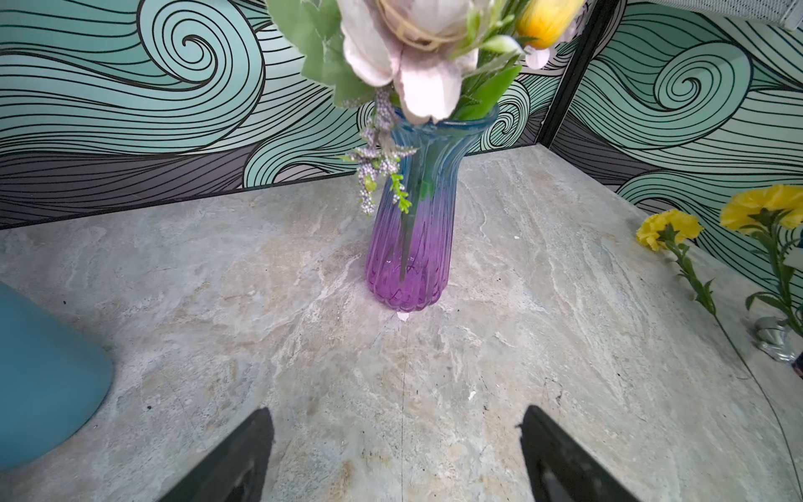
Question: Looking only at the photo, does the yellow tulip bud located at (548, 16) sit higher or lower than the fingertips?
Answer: higher

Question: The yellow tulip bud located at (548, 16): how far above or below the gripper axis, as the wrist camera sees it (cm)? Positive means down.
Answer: -13

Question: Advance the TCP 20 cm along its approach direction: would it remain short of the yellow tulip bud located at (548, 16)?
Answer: no

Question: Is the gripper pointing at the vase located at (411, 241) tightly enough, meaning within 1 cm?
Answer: no

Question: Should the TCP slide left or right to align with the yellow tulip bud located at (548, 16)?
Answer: right

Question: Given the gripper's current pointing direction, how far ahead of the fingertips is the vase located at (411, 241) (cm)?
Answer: 19

